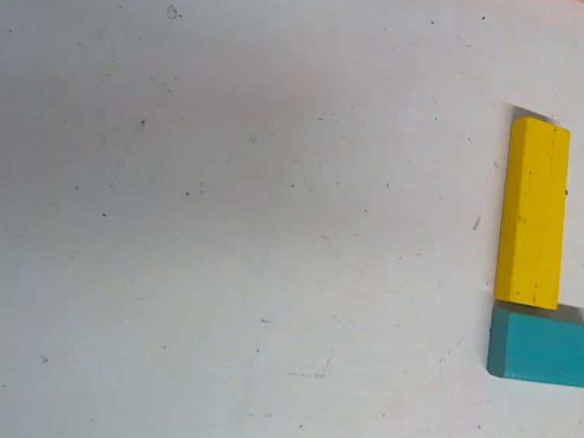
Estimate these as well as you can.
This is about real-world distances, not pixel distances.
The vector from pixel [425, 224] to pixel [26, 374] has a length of 16.4 centimetres.
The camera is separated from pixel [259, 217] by 23.4 centimetres.
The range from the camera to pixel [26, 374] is 21.5 centimetres.
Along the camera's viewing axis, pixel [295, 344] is 23.2 centimetres out.
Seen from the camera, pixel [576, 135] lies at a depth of 27.0 centimetres.
